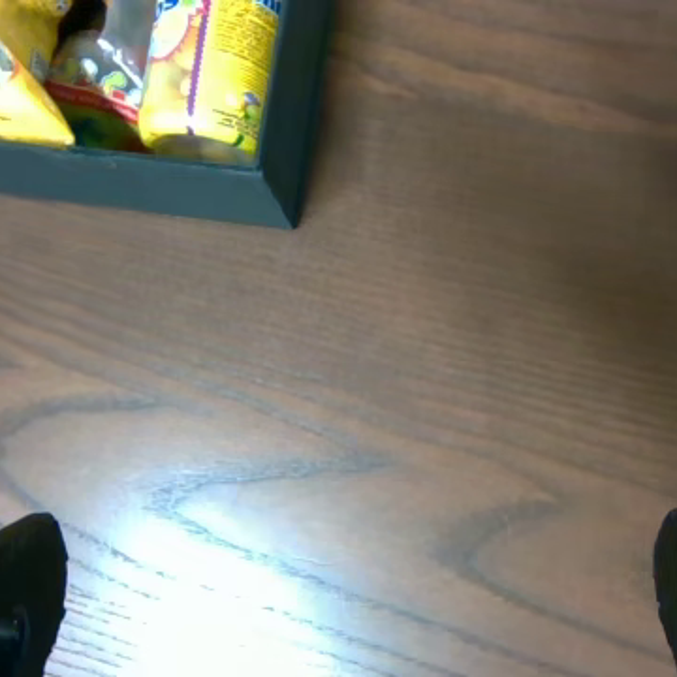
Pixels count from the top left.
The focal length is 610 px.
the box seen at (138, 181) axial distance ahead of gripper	189 mm
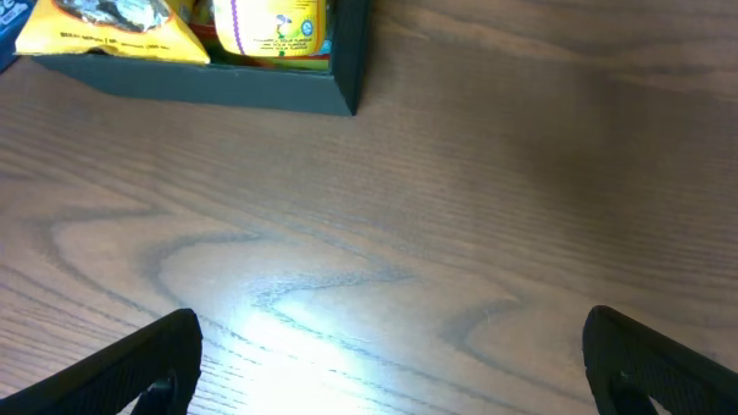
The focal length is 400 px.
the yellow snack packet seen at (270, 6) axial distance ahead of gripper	155 mm
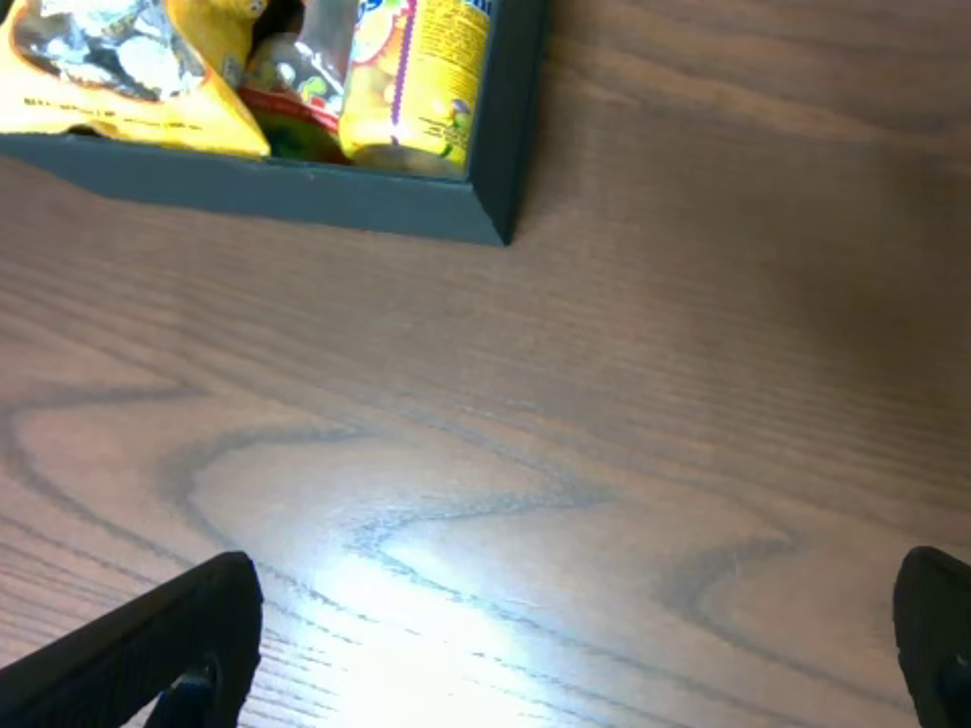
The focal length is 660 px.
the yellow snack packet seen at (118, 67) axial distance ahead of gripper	191 mm
